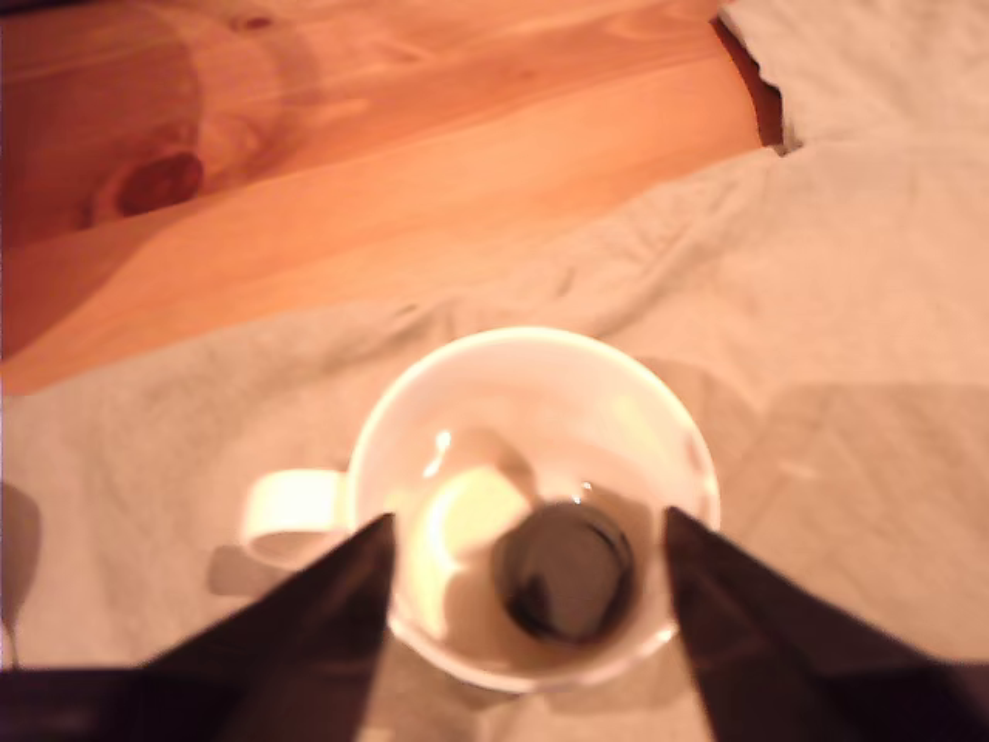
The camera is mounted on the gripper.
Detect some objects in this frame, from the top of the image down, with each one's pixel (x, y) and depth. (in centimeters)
beige cloth: [819, 311], 27.2 cm
white mug: [603, 398], 17.1 cm

